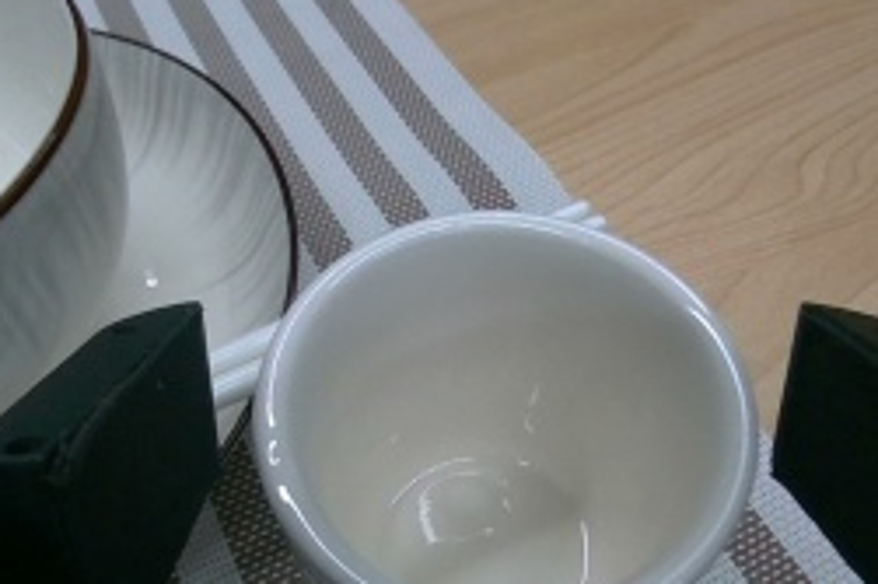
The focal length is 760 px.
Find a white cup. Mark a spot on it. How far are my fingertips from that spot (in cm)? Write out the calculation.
Where the fingertips would meet: pixel (485, 345), depth ≈ 10.8 cm
White cup: pixel (505, 407), depth ≈ 14.5 cm
Ahead = object depth - fingertip depth = 14.5 - 10.8 = 3.7 cm
Right of the fingertips ≈ 0.6 cm
Down from the fingertips ≈ 1.0 cm
Total distance = sqrt(ahead^2 + right^2 + down^2) = sqrt(3.7^2 + 0.6^2 + 1.0^2) = 3.9 cm
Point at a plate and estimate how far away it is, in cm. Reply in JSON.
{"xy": [211, 225], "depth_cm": 18.7}
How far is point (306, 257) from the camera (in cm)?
19.9
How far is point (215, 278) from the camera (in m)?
0.181
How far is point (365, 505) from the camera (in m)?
0.146
